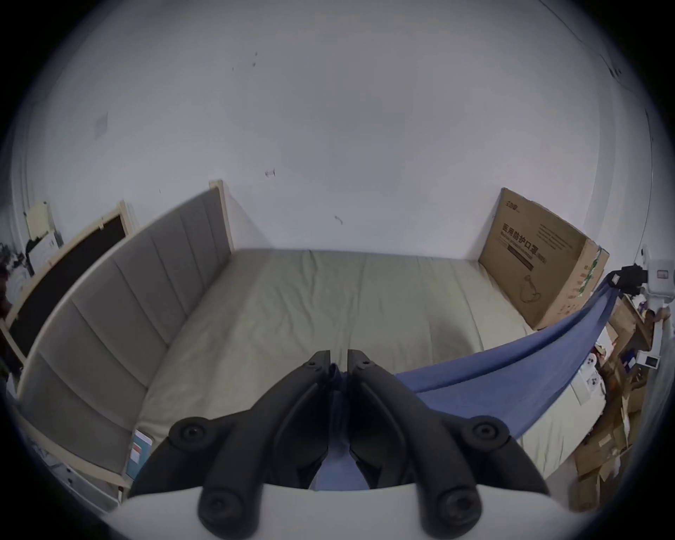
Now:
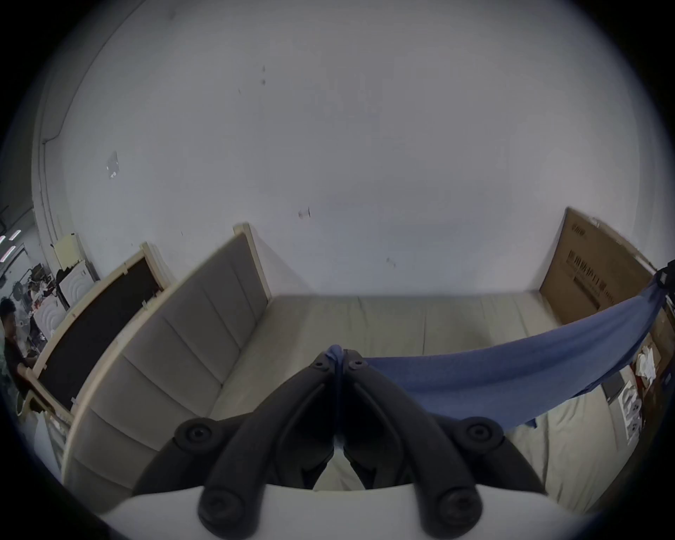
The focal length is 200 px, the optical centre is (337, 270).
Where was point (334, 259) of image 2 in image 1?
[291, 215]
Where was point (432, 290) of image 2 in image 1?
[375, 248]
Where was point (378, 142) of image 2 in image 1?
[336, 121]
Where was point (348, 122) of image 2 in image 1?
[315, 104]
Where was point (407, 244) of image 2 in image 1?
[353, 205]
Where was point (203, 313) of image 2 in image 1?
[177, 242]
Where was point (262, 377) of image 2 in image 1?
[222, 306]
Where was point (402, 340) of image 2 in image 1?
[345, 280]
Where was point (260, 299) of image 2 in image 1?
[224, 248]
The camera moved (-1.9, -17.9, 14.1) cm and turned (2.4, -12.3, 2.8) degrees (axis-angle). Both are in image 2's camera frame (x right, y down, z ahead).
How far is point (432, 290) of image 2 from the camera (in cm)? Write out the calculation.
In image 1: (375, 248)
Lens distortion: too large to triangulate
Depth by eye ~ 84.7 cm
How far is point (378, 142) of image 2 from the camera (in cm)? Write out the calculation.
In image 1: (336, 121)
Lens distortion: too large to triangulate
Depth by eye ~ 57.2 cm
